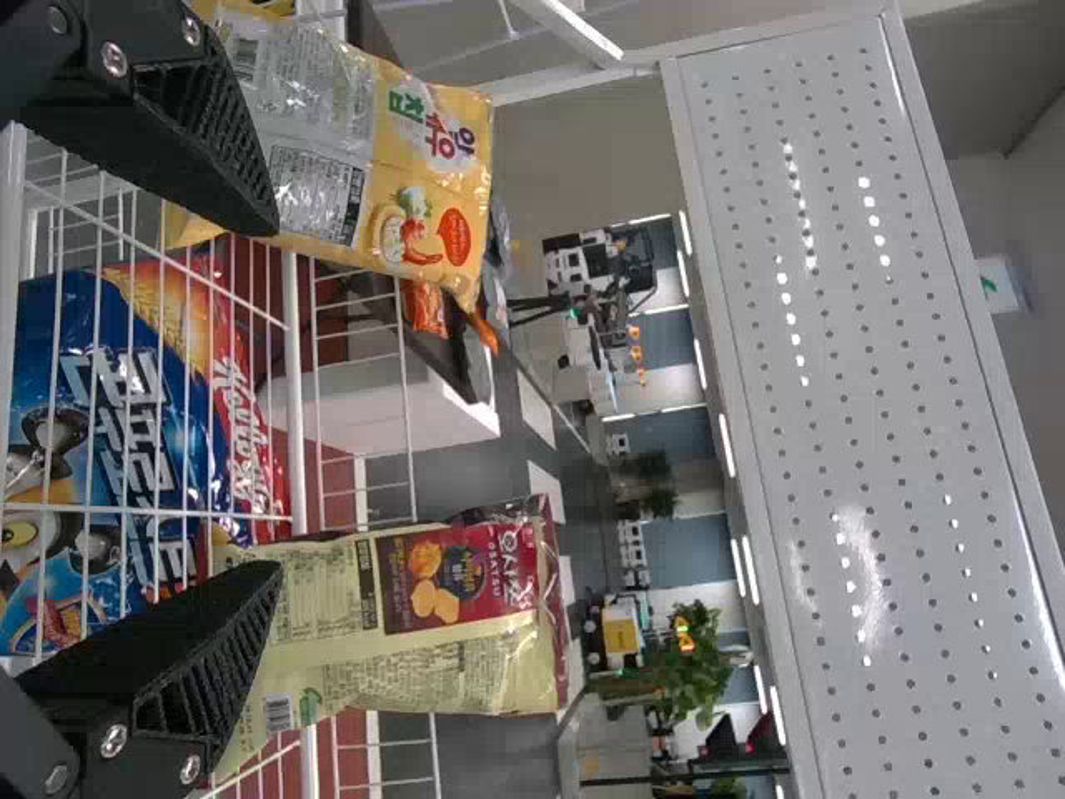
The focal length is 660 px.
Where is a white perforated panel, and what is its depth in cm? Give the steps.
Position in the image: (866, 400)
Endpoints: (734, 445), (1010, 393)
Apparent size = √((1010 - 734)² + (445 - 393)²) = 281 px
True size ≈ 18.5 cm
Depth = focal length · true size / apparent size = 660 · 18.5 / 281 = 43.5 cm
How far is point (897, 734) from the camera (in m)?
0.405
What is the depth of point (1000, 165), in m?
2.280
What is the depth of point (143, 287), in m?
0.429
